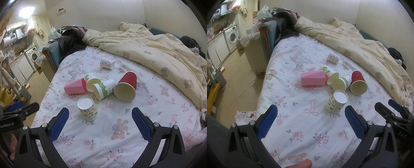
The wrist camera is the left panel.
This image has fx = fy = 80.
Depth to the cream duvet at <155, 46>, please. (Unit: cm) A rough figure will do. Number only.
50
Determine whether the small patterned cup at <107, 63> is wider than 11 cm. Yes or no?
No.
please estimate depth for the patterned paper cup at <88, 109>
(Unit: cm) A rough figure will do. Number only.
23
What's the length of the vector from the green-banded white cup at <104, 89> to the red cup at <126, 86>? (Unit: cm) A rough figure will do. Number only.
8
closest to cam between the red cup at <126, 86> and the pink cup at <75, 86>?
red cup
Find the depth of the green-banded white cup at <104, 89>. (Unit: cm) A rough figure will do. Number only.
29
